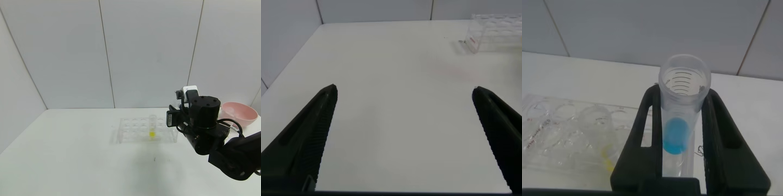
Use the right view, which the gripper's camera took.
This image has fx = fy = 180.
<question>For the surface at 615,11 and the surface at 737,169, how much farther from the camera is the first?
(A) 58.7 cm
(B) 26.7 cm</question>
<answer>B</answer>
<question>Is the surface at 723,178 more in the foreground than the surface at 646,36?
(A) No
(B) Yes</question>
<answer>B</answer>
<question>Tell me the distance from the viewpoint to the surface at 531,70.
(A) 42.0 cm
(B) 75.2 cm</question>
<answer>A</answer>
